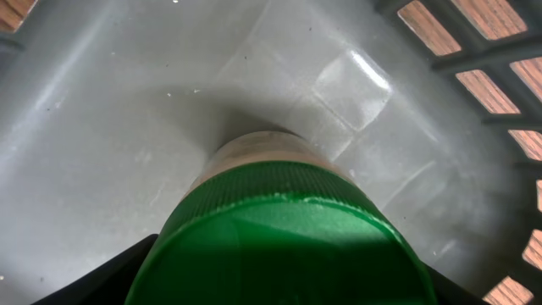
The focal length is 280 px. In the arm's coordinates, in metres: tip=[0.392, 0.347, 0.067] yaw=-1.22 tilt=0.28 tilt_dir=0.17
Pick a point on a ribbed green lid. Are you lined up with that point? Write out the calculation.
Ribbed green lid: at (277, 237)
Where the gripper would land: (265, 203)
Error right in the image ~ 0.001 m
Error up in the image ~ 0.023 m (measured in the arm's xy plane; from this camera angle, the point appears below the landing spot)
Image right, in the arm's axes = (cos(yaw), sin(yaw)) = (cos(-1.22), sin(-1.22)) = (0.344, -0.939)
Image up, in the arm's axes = (-sin(yaw), cos(yaw)) = (0.939, 0.344)
Move = error right * image right + error up * image up = 0.001 * (0.344, -0.939) + 0.023 * (0.939, 0.344) = (0.022, 0.007) m
New position = tip + move = (0.392, 0.347) + (0.022, 0.007) = (0.414, 0.354) m
Distance to move = sqrt(0.022**2 + 0.007**2) = 0.023 m
Lined up (within 0.02 m)? 0.023 >= 0.02, so no
